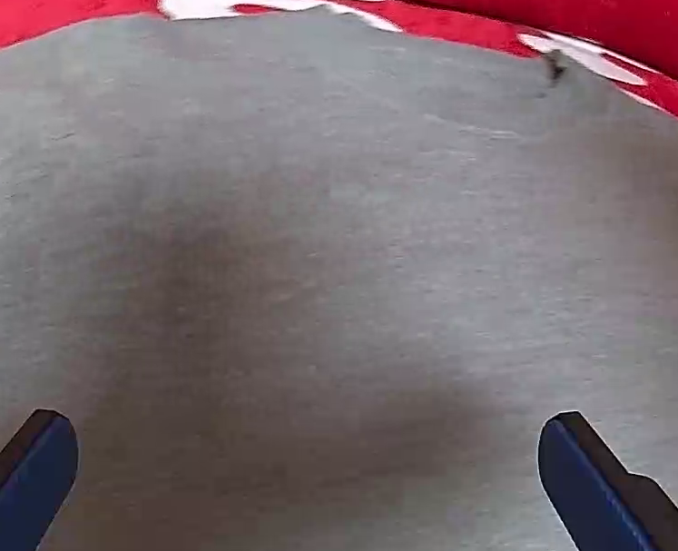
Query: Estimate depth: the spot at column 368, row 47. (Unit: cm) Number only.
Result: 27
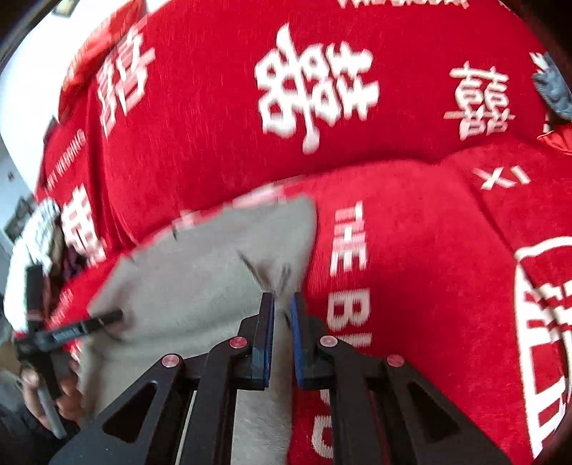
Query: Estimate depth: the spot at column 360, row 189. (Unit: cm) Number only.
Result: 28
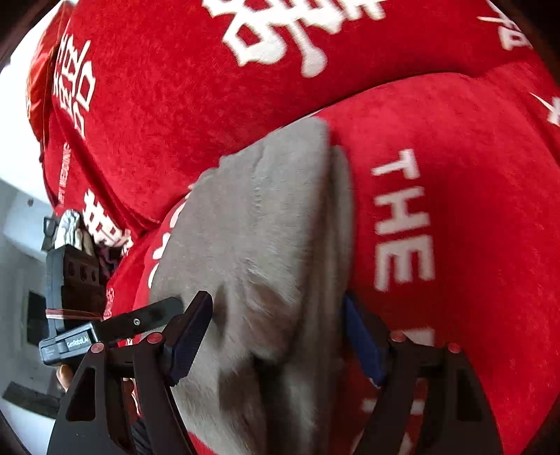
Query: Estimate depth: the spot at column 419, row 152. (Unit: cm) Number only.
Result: 12
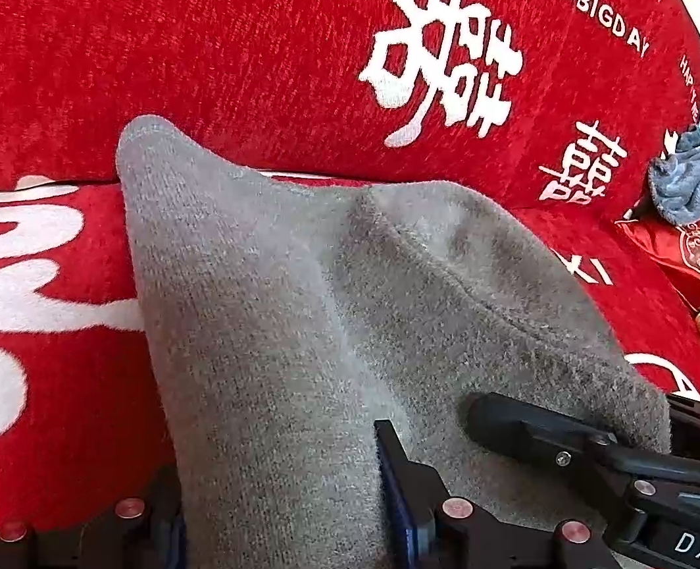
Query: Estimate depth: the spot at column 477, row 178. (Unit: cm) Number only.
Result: 44
